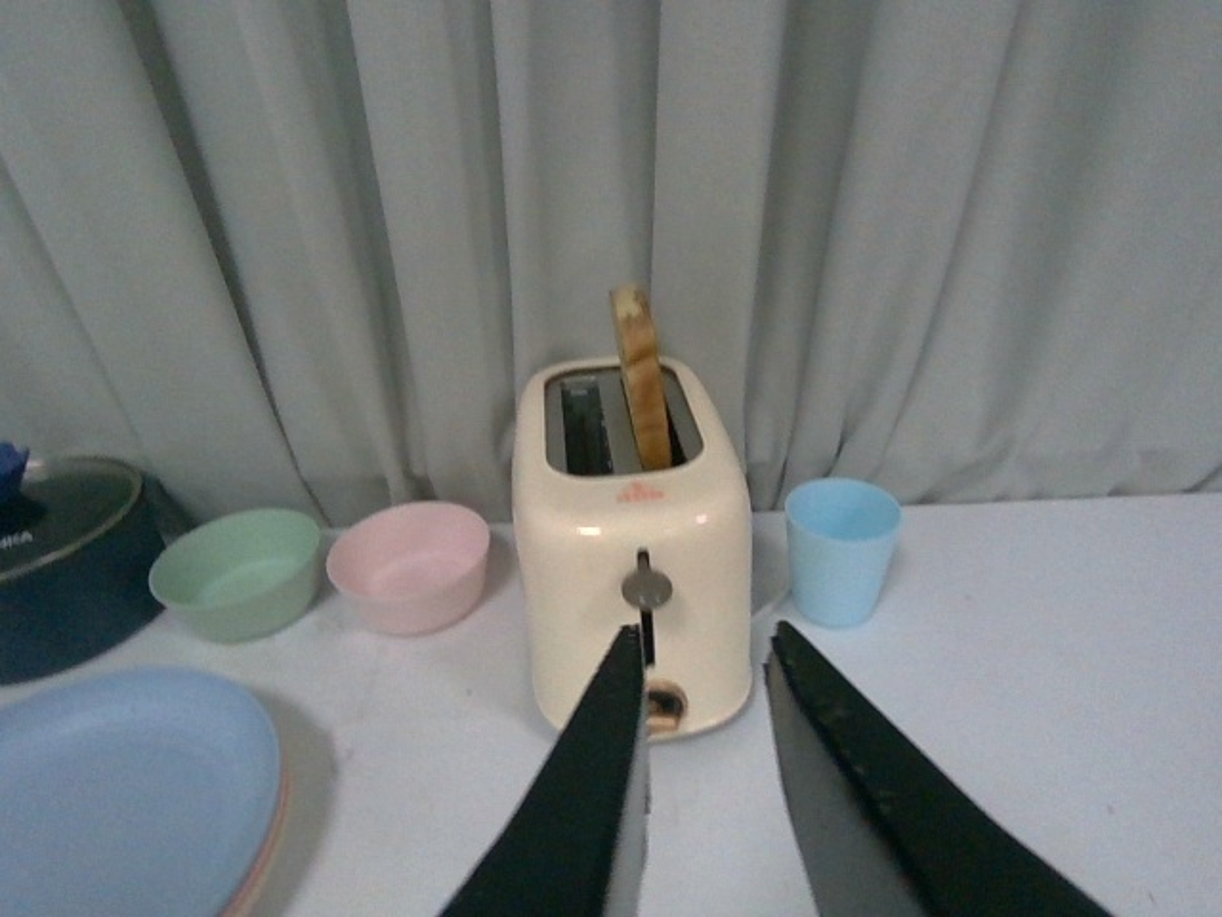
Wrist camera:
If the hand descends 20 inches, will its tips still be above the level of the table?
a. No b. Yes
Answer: a
